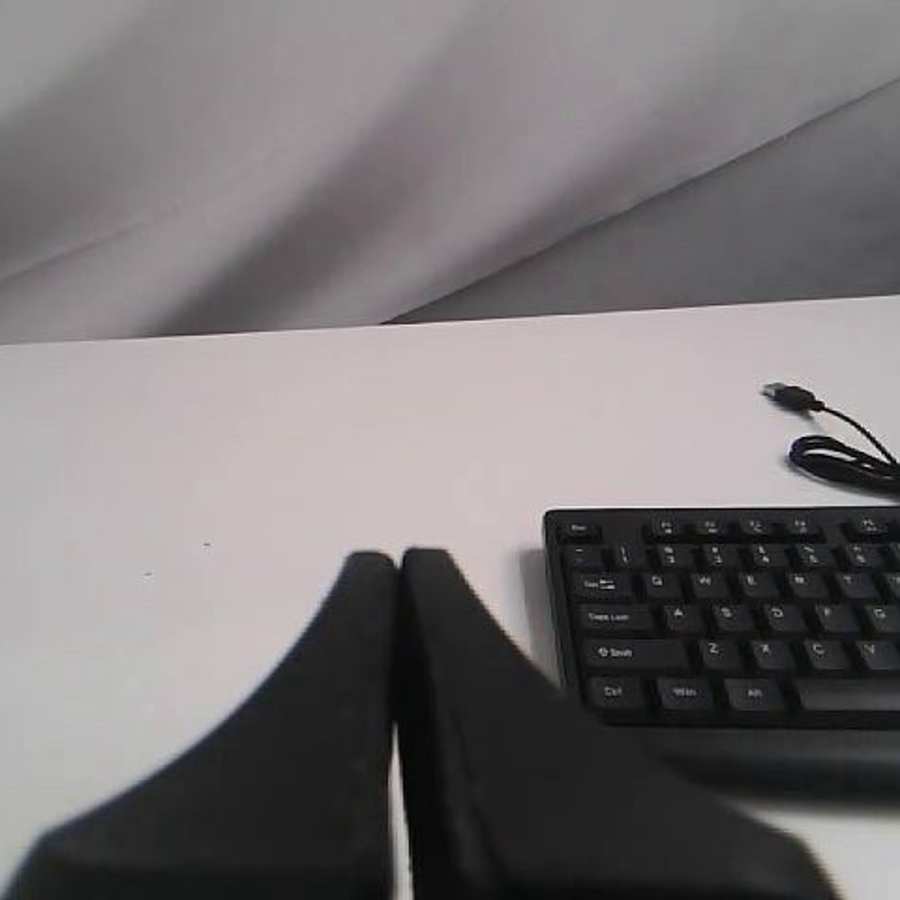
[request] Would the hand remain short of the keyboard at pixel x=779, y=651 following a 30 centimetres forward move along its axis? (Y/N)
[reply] N
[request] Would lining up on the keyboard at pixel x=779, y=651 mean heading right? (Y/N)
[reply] Y
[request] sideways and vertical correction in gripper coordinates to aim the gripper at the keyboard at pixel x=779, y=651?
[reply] 14.1 centimetres to the right; 13.2 centimetres down
